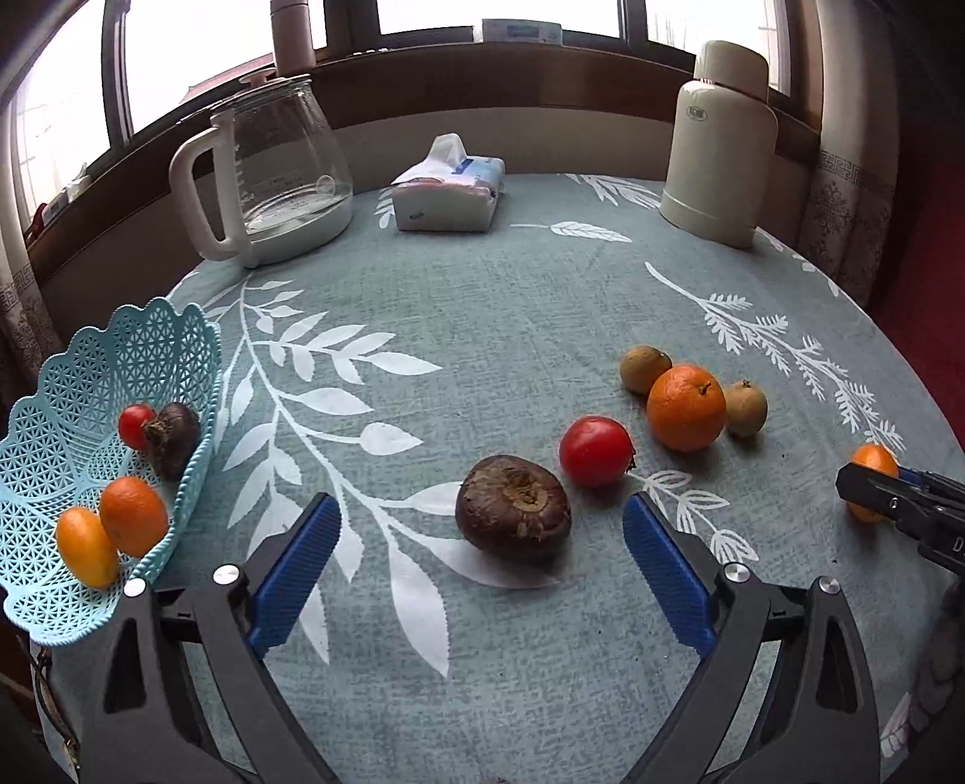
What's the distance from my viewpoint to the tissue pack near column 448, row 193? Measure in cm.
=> Approximately 29.9 cm.
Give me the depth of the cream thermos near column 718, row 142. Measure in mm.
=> Approximately 255 mm.
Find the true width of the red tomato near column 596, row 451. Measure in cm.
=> Approximately 3.0 cm.
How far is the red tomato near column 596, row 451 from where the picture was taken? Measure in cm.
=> Approximately 13.5 cm.
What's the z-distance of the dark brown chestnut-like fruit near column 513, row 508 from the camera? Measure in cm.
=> Approximately 11.9 cm.
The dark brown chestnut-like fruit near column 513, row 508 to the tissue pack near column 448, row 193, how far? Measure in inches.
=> Approximately 11.3 in.
